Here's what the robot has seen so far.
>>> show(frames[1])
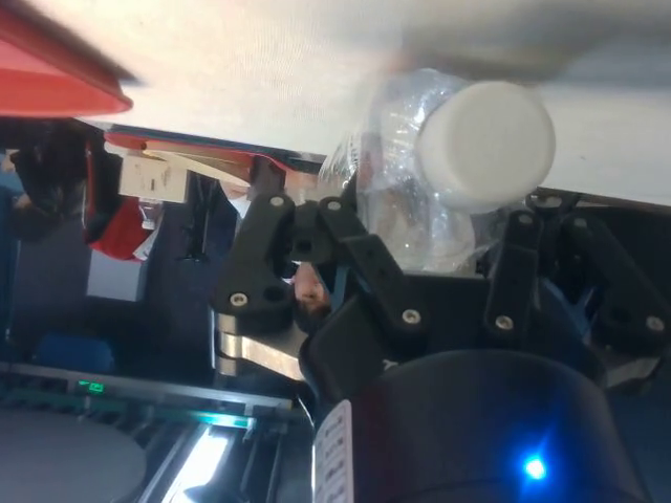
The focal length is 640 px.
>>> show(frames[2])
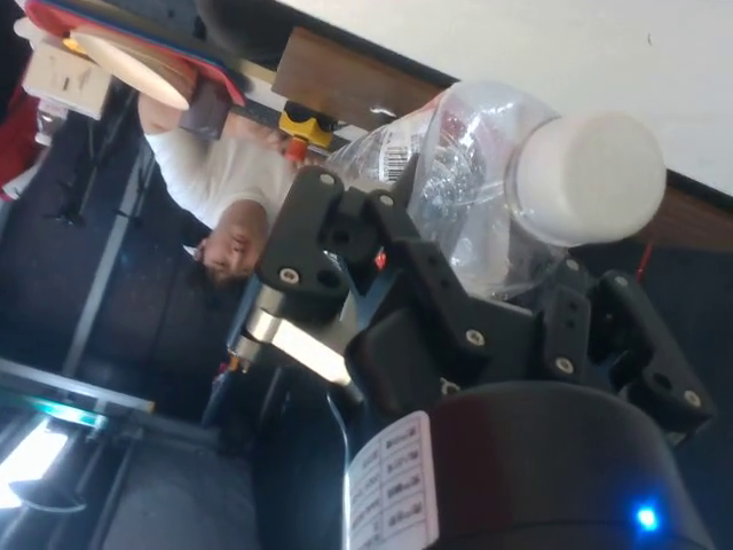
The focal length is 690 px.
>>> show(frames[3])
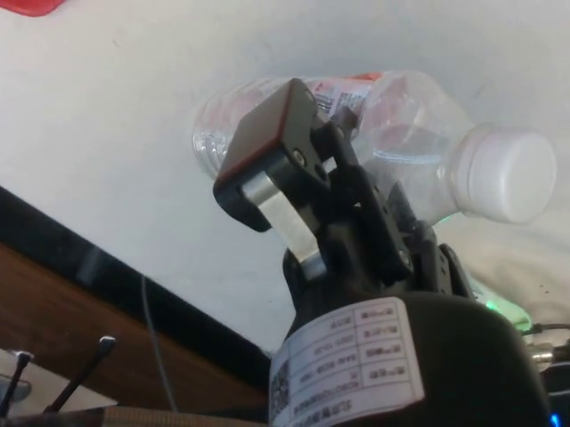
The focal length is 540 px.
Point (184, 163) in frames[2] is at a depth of 180 centimetres.
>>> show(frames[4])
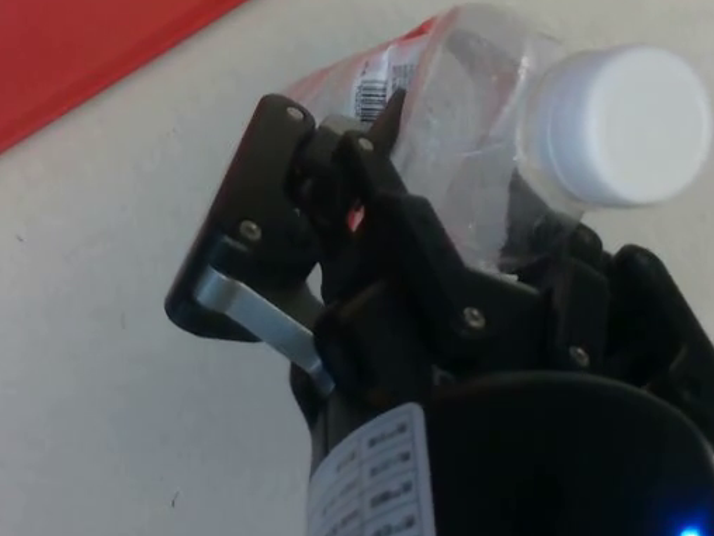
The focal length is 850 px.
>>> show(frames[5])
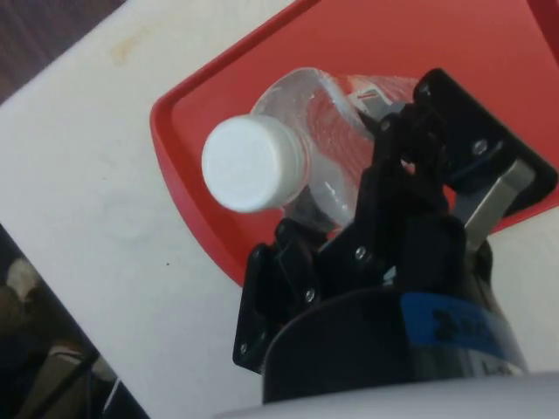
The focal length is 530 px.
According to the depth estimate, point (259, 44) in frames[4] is 46 centimetres from the camera.
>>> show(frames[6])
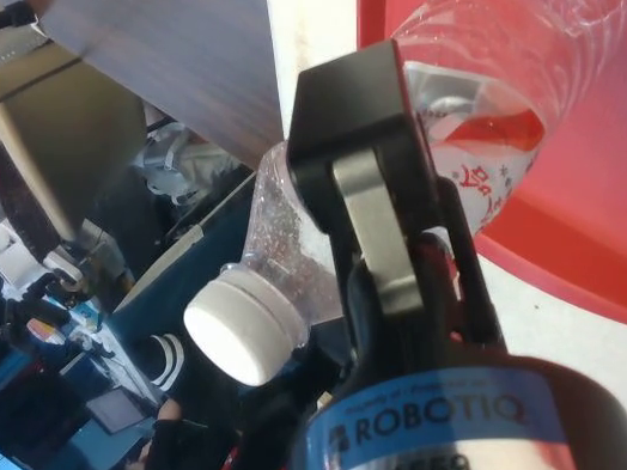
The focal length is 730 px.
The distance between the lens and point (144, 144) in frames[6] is 201 centimetres.
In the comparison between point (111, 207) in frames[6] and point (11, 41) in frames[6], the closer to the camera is point (11, 41) in frames[6].
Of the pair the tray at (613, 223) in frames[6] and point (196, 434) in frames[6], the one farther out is point (196, 434) in frames[6].
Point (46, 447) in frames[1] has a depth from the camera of 358 centimetres.
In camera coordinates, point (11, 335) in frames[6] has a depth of 204 centimetres.
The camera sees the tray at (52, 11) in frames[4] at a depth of 45 centimetres.
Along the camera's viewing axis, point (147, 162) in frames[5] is 55 centimetres out.
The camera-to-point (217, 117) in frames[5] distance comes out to 51 centimetres.
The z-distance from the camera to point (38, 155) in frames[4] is 50 centimetres.
